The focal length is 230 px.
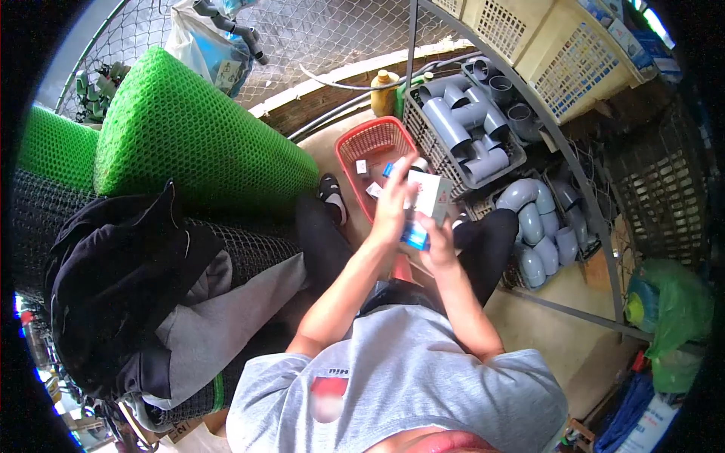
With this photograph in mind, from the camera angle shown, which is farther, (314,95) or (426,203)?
(314,95)

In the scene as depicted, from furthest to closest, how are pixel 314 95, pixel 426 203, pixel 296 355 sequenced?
pixel 314 95 > pixel 426 203 > pixel 296 355

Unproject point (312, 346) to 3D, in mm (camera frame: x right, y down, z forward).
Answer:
(-95, 194, 348)

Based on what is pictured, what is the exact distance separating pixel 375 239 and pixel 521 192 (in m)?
0.749

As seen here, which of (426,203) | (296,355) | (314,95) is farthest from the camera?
(314,95)

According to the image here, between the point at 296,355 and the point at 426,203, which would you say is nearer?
the point at 296,355

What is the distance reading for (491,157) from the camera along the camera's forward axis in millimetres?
789

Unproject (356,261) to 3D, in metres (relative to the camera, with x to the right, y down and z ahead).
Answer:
(-0.022, 0.053, 0.391)

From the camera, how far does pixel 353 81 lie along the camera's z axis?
41.46 inches

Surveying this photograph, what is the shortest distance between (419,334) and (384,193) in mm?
265

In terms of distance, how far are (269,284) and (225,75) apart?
71.3 cm

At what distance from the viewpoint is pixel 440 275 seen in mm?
397

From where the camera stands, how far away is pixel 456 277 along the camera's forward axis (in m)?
0.385

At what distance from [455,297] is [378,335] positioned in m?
0.158

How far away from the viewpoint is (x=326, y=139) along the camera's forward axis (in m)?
1.200

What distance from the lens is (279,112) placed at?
107.9 centimetres

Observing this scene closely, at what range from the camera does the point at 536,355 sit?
276 millimetres

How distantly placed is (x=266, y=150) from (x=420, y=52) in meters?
1.008

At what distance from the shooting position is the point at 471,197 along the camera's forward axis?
3.201ft

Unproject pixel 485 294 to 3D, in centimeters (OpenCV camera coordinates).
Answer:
(57.4, 31.7, 101.4)

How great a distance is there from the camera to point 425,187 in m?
0.360

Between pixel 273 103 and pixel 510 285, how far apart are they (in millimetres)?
1488
